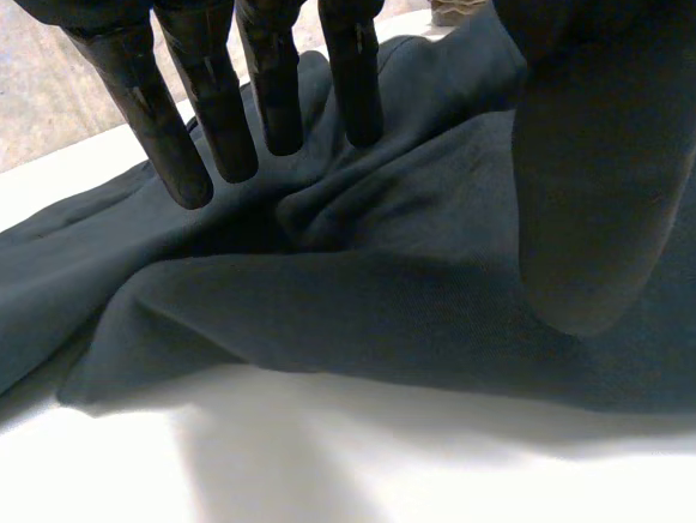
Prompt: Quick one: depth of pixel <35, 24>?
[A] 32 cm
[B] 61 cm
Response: [B] 61 cm

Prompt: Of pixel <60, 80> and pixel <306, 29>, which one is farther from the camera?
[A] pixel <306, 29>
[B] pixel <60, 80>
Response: [A] pixel <306, 29>

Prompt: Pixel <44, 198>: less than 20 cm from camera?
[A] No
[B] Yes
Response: [A] No

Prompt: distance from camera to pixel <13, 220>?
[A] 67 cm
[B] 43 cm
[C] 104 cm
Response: [B] 43 cm

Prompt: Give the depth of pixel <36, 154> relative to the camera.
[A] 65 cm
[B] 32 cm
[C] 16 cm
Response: [A] 65 cm

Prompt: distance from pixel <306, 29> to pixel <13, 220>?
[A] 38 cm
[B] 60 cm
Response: [B] 60 cm

